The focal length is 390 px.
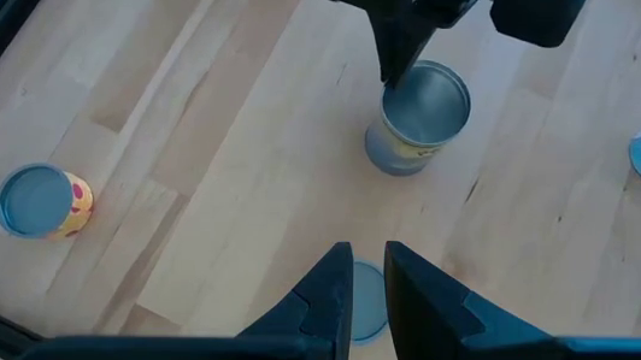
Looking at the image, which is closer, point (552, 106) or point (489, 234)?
point (489, 234)

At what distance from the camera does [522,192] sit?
37.5 centimetres

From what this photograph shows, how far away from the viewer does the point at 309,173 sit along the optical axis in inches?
14.82

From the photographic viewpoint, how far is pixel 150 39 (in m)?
0.404

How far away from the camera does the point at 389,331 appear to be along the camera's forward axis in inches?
13.64

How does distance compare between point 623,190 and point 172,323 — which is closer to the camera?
point 172,323

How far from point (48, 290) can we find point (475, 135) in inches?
16.78

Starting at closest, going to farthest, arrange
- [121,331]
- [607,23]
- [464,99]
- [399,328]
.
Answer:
[399,328]
[464,99]
[121,331]
[607,23]

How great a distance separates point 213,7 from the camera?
413 mm

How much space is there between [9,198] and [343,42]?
0.339 metres

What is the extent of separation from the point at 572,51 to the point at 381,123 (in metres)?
0.254

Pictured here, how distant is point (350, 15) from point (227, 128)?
17.6 cm

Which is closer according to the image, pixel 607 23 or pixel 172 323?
pixel 172 323

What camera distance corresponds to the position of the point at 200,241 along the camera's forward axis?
361 mm

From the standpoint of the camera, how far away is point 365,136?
38.0cm

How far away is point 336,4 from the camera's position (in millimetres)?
416

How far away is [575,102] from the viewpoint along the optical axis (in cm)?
39.6

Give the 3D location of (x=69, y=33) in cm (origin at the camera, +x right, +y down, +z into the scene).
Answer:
(-25.6, -15.0, 40.4)

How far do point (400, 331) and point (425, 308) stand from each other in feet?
0.064

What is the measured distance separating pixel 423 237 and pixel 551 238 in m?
0.124

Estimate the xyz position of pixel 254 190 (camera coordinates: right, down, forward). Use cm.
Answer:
(-6.2, 1.0, 37.2)

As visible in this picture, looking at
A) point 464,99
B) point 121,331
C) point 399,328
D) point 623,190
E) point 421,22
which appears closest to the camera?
point 399,328

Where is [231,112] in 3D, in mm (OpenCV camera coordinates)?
(-87, -66, 389)
